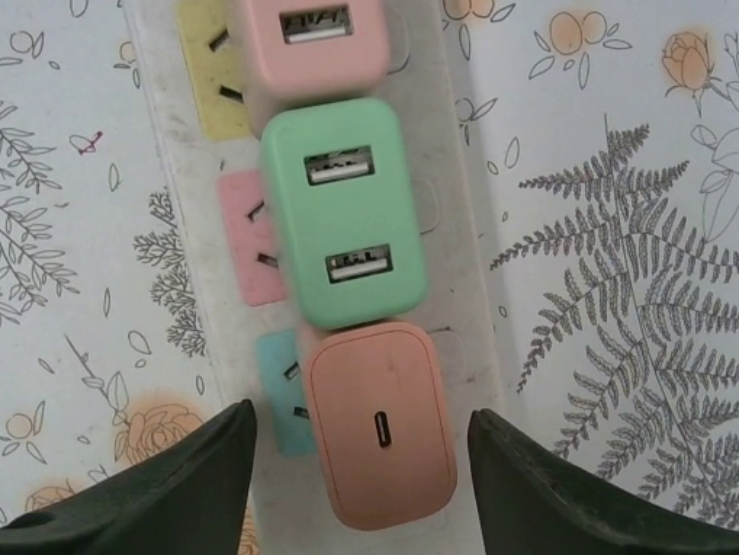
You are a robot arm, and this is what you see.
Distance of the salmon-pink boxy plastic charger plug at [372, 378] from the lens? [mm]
~112 mm
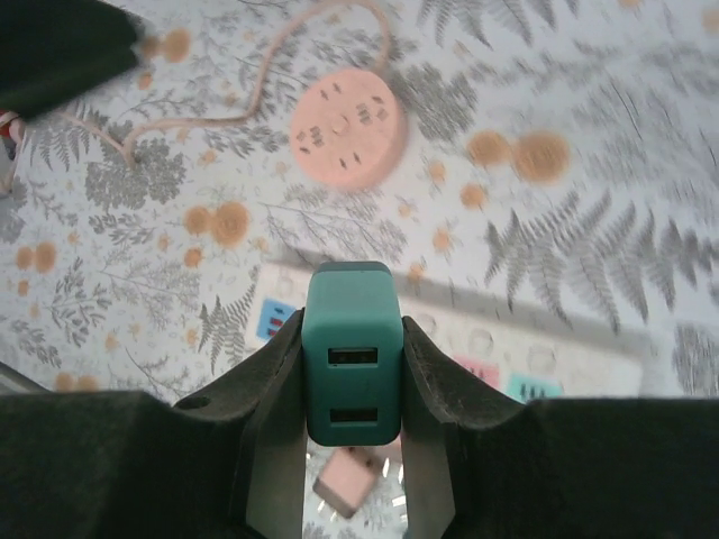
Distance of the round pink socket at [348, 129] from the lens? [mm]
~368 mm
